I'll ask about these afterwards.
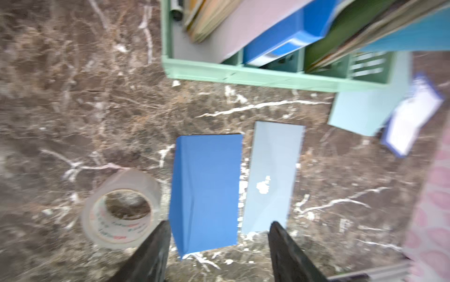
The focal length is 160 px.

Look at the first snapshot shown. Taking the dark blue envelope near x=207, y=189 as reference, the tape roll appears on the left side in the photo.
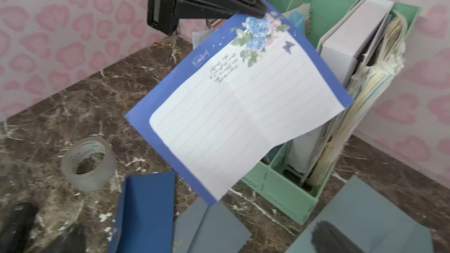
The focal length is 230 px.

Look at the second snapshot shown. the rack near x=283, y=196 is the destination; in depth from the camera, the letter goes farther
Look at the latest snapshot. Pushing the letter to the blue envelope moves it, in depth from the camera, farther
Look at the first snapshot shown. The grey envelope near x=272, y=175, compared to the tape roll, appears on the right side in the image.
